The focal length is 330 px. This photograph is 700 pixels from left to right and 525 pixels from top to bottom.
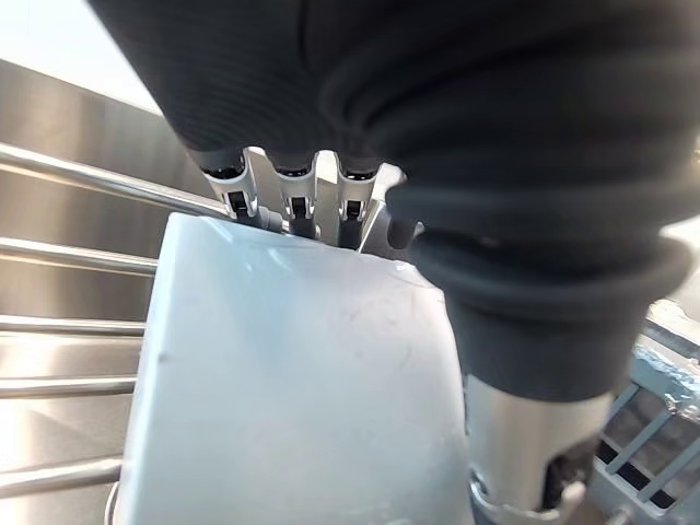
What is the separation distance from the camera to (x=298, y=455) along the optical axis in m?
0.08

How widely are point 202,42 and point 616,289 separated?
9.5 cm

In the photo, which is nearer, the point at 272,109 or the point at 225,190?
the point at 272,109

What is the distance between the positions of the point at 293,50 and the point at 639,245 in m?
0.07

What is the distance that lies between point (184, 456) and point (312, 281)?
53 millimetres

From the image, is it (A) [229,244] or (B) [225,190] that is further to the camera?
(B) [225,190]

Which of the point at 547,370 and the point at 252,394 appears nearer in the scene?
the point at 547,370

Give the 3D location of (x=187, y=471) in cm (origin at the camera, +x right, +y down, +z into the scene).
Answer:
(-3.9, 4.5, 7.4)

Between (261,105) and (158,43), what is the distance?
0.03 m

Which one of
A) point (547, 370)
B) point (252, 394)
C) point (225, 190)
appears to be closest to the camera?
point (547, 370)

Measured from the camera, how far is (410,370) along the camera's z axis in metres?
0.10

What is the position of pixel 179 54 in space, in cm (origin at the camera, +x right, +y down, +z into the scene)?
(-4.3, -5.2, 7.9)

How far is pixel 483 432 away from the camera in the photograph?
0.07m

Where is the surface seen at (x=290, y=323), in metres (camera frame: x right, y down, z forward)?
(-0.019, 0.015, 0.092)

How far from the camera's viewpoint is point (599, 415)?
0.216ft

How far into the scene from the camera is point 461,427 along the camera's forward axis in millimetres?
97

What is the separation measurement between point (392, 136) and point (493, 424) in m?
0.06

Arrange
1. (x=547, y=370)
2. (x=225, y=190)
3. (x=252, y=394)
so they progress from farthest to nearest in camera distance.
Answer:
1. (x=225, y=190)
2. (x=252, y=394)
3. (x=547, y=370)

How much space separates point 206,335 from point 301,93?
62mm

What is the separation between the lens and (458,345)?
0.07 metres

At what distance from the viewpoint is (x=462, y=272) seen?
0.06m

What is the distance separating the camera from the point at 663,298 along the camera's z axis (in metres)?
0.06

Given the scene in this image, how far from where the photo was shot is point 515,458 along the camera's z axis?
6.9 centimetres
